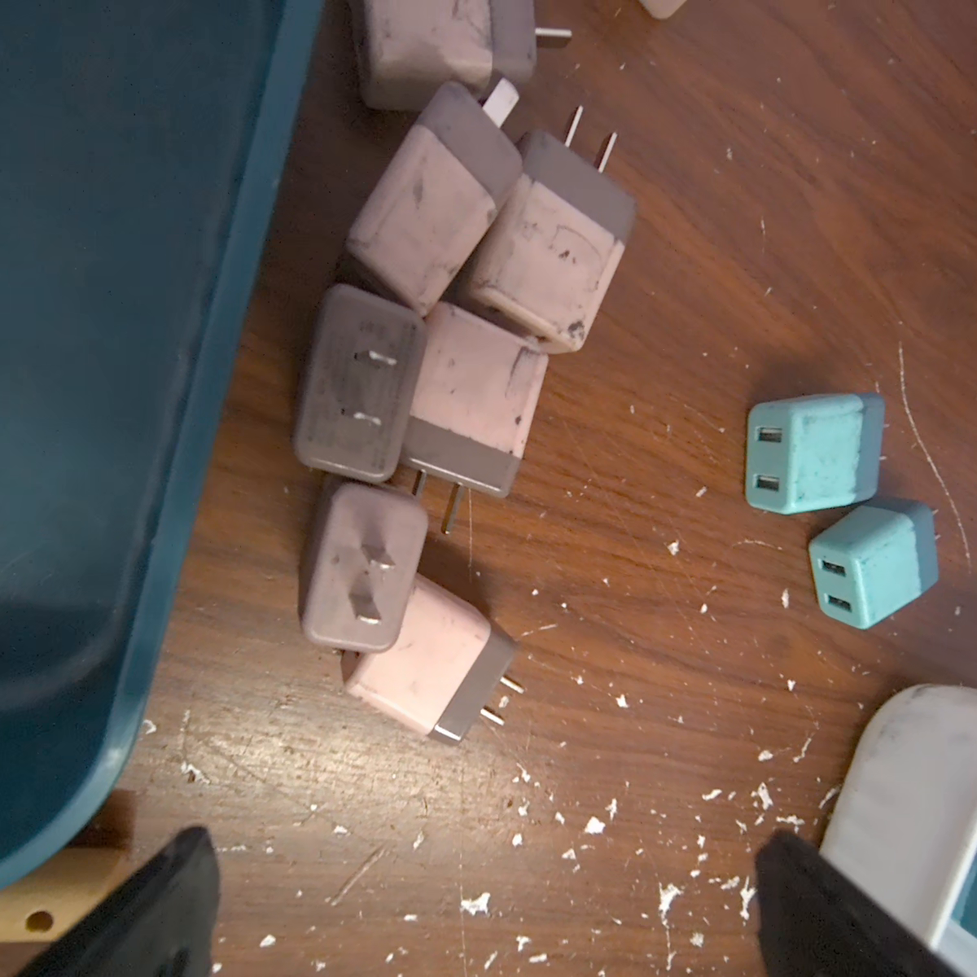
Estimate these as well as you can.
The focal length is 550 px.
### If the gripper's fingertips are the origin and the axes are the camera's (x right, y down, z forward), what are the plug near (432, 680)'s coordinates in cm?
(-1.5, 0.1, 8.2)

